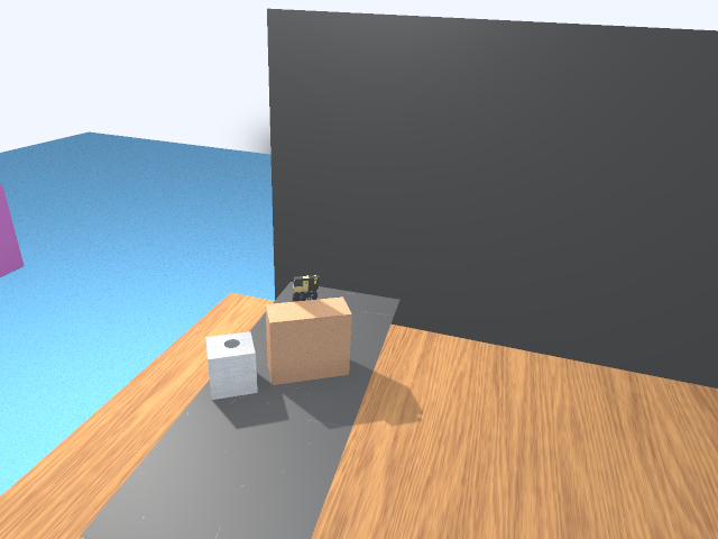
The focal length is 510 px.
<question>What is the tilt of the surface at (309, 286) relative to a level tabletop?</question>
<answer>around 69°</answer>
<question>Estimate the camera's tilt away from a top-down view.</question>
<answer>around 64°</answer>
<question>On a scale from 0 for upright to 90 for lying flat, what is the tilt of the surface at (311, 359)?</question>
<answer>around 0°</answer>
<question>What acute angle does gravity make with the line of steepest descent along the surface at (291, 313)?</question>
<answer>around 90°</answer>
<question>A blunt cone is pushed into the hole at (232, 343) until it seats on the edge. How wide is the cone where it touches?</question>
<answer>around 2.4 centimetres</answer>
